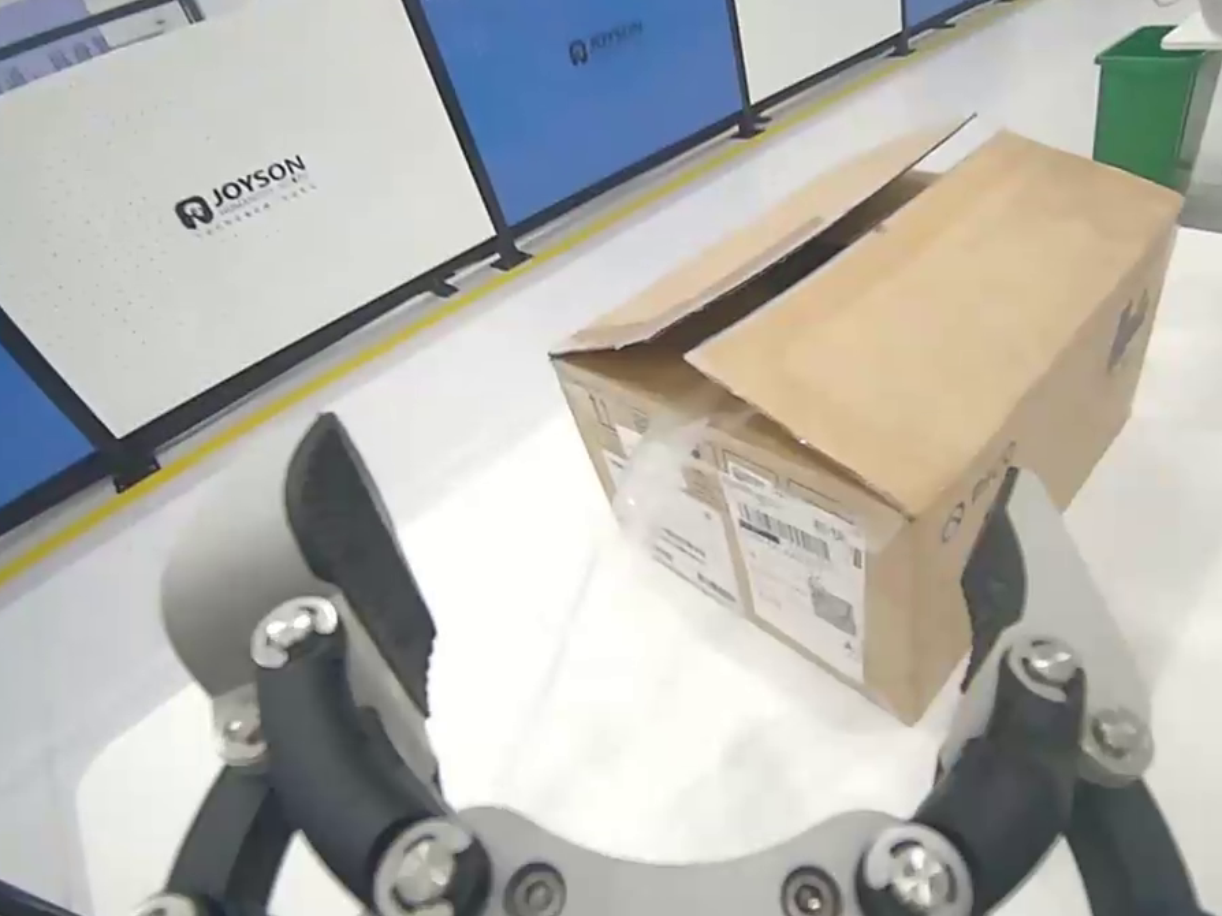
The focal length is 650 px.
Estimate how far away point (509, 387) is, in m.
1.95
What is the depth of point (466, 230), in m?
2.50
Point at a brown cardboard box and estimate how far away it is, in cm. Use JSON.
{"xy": [839, 379], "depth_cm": 28.5}
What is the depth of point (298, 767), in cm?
7.1
